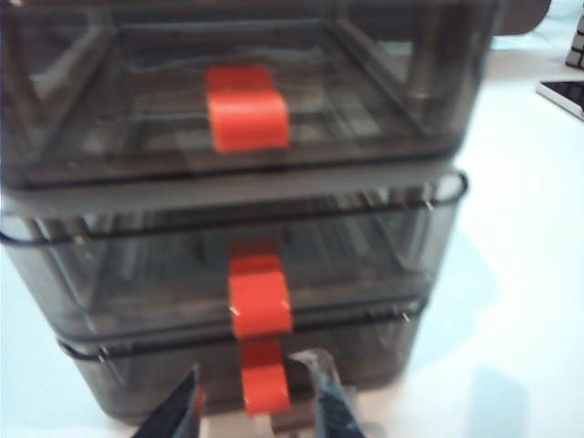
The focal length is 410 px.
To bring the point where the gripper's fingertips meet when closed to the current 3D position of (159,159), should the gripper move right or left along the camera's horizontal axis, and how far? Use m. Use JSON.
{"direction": "left", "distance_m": 0.027}

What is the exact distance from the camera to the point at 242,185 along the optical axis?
0.375 ft

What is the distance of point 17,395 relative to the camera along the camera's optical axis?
0.178 m

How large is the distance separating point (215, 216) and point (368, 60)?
0.061 m

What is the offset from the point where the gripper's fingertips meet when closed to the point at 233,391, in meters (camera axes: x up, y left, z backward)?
(-0.030, 0.017, -0.069)

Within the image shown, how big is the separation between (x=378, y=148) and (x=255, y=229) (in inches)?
1.75

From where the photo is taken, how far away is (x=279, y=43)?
99 mm

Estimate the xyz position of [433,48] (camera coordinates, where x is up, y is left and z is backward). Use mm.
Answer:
(43, -34, -105)

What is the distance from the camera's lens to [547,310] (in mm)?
217

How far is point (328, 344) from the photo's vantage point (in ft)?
0.526

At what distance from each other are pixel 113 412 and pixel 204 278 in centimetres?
7.6

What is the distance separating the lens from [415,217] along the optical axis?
0.439 feet

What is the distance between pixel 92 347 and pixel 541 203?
294 millimetres

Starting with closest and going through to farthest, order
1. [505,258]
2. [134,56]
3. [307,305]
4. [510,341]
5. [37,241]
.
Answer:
[134,56], [37,241], [307,305], [510,341], [505,258]

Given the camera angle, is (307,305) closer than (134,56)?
No

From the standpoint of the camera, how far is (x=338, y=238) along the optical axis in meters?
0.136

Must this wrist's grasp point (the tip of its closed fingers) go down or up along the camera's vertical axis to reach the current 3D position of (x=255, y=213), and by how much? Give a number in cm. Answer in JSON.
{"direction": "up", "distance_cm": 4.0}

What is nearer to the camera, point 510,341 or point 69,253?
point 69,253

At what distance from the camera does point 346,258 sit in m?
0.142

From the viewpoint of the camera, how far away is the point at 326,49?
0.101 meters

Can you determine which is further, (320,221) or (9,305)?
(9,305)

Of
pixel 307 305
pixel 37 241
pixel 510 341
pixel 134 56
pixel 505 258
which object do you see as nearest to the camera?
pixel 134 56

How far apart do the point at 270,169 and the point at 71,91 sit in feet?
0.166

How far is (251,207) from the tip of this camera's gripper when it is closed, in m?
0.051

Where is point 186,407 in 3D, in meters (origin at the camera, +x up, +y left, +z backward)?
(-0.037, 0.022, -0.082)

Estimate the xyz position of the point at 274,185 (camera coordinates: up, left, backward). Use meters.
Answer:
(0.010, 0.007, -0.116)

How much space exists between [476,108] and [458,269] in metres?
0.269
